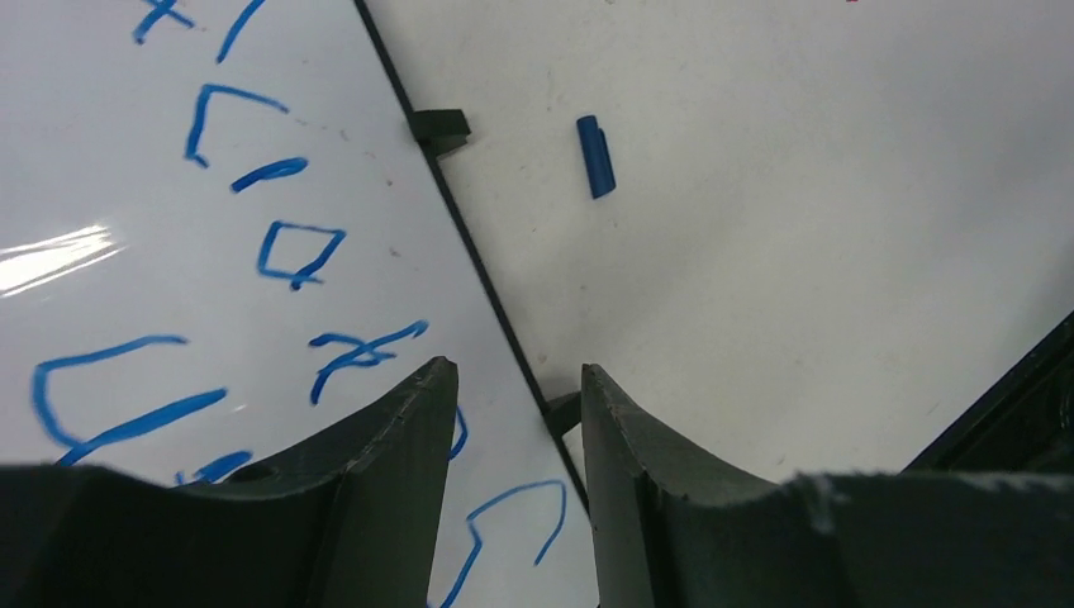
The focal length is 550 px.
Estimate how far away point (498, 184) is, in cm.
28.5
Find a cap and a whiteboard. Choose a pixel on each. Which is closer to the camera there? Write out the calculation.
Cap: pixel (595, 156), depth: about 28.3 cm
Whiteboard: pixel (114, 165), depth: about 18.1 cm
Depths: 18.1 < 28.3
Closer to the camera: whiteboard
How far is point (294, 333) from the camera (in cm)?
20.6
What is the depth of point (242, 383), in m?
0.193
